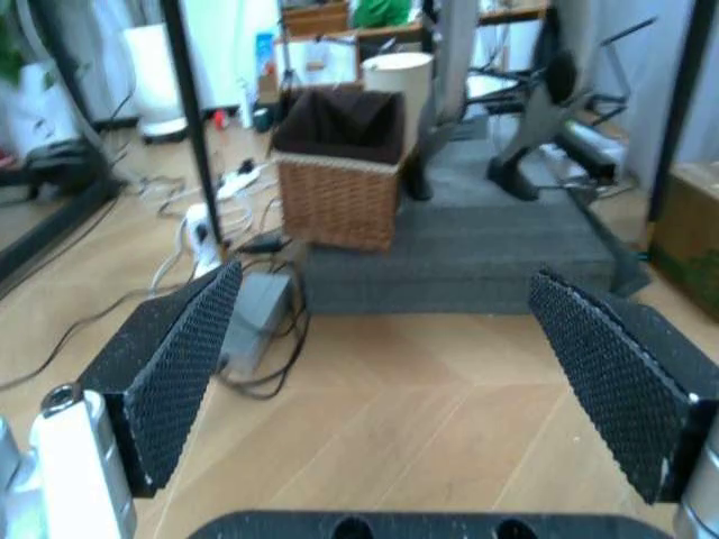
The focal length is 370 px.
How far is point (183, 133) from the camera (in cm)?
231.1
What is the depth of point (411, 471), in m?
0.687
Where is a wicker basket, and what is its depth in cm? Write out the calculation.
Position in the image: (338, 201)
Edges: (282, 197), (395, 208)
Size in the image = sqrt((395 - 282)^2 + (208 - 197)^2) = 114 px
Actual size: about 29.2 cm
Distance = focal length * actual size / size in the image = 370 * 29.2 / 114 = 94.8 cm
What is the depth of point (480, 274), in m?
0.925
